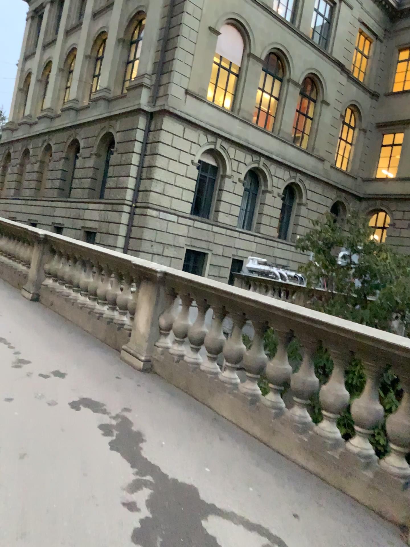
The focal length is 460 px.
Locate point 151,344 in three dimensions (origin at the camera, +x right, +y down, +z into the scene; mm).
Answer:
(-537, 779, 4680)

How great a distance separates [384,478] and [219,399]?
56.3 inches

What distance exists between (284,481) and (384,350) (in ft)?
3.46

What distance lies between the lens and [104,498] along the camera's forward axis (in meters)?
2.43

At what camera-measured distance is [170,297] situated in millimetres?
4578

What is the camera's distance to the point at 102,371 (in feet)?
14.5

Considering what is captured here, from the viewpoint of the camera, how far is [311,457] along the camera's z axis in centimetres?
311

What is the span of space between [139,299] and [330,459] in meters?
2.53

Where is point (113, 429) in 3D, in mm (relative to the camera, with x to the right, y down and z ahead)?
(-643, 1142, 3238)

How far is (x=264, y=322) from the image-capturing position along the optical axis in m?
3.70

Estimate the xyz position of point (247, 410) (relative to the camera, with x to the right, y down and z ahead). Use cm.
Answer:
(34, 112, 361)

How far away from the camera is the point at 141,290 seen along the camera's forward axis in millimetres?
4797

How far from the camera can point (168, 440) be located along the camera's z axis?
10.6 feet

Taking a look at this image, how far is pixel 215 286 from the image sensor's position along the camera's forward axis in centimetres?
396

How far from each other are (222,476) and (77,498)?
91 centimetres

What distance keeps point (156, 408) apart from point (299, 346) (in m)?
1.28

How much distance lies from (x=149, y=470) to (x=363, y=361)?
1.52 meters

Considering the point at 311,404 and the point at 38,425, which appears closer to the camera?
the point at 38,425

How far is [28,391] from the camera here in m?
3.64
